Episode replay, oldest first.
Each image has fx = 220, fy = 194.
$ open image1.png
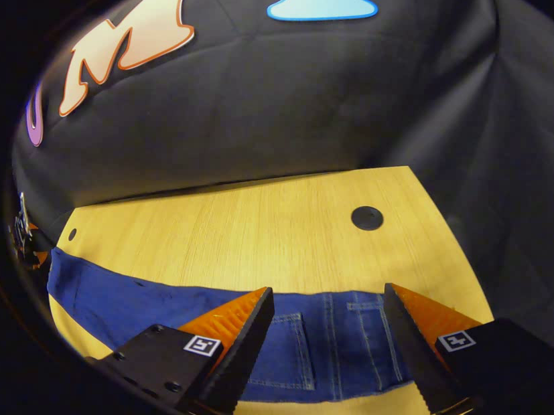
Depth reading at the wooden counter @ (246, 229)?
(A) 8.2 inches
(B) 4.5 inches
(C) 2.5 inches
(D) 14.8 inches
(D)
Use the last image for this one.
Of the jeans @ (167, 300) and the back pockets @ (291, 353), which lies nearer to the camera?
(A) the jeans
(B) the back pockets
(B)
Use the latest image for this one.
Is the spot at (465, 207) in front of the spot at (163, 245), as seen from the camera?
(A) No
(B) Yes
(A)
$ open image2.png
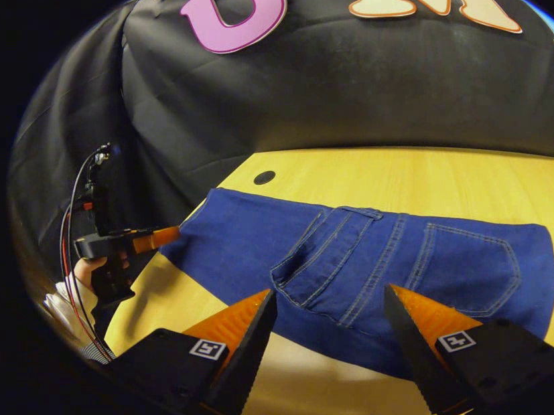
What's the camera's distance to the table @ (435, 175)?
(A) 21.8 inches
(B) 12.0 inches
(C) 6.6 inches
(B)
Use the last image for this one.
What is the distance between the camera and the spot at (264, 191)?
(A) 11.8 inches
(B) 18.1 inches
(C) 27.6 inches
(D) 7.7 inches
(B)
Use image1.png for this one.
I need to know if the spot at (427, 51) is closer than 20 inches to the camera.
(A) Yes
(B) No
(A)
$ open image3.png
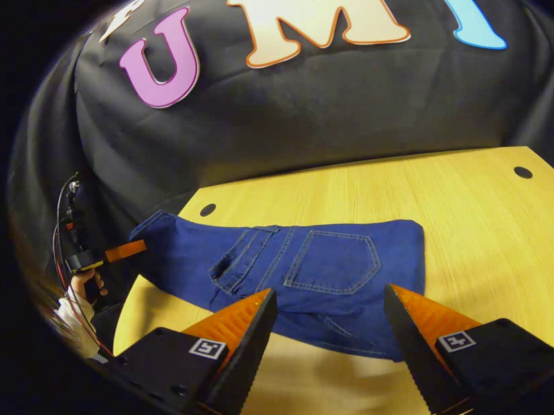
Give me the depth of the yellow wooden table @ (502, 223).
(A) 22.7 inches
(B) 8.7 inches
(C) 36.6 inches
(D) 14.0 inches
(B)
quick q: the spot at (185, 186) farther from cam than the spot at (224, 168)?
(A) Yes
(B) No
(A)
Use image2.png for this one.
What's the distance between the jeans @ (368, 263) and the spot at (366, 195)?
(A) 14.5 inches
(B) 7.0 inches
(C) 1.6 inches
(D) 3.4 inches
(B)
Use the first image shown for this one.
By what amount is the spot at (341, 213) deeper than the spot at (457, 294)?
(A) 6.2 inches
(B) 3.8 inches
(A)
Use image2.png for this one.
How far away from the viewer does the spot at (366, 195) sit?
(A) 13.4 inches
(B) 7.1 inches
(A)
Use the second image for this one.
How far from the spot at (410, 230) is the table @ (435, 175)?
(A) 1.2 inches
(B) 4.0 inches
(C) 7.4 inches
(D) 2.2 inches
(C)
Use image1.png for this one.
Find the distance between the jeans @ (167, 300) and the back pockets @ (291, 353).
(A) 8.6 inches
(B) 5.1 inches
(A)
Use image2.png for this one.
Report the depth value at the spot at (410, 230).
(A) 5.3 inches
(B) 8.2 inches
(B)
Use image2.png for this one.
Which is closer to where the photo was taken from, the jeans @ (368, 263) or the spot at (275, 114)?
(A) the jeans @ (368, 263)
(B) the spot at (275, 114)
(A)
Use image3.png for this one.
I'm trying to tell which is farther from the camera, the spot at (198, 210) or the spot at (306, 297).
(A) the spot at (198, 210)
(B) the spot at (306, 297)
(A)
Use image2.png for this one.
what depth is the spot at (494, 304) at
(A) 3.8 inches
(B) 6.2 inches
(A)
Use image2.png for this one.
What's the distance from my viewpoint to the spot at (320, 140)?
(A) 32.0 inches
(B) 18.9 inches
(B)
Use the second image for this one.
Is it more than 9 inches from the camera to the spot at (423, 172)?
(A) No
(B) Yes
(B)
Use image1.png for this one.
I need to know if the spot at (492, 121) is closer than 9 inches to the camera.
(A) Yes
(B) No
(B)
